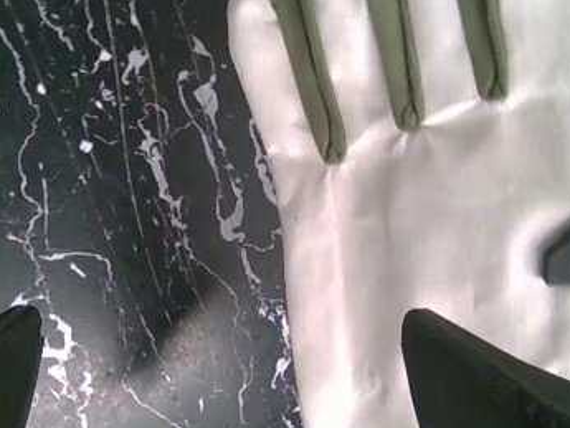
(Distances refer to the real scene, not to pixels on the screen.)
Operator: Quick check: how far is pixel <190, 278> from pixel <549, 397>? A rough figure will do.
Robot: 0.30 m
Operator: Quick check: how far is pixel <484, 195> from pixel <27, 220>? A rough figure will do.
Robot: 0.21 m
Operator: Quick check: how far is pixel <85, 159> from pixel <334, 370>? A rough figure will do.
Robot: 0.17 m
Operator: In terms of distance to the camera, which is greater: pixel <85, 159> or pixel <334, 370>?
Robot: pixel <85, 159>
